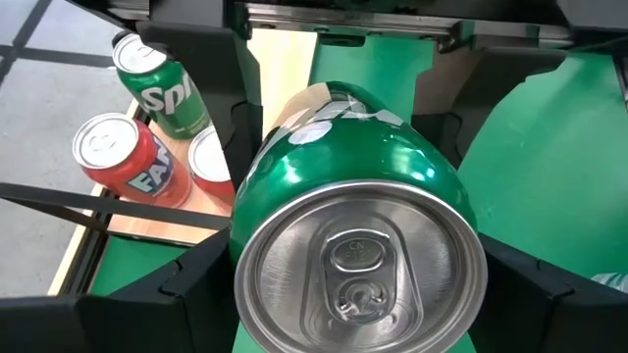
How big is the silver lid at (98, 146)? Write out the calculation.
Actual size ≈ 5.4 cm
Endpoints: (81, 164), (127, 118)
Size in the image = √((127 − 81)² + (164 − 118)²) = 65 px
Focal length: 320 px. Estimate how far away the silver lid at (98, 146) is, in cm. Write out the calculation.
Depth = focal length × actual size / size in the image = 320 × 5.4 / 65 = 26.6 cm
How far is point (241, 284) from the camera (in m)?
0.075
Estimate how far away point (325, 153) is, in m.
0.076
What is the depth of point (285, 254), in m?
0.075
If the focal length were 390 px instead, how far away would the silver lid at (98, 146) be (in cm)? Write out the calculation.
Depth = focal length × actual size / size in the image = 390 × 5.4 / 65 = 32.4 cm
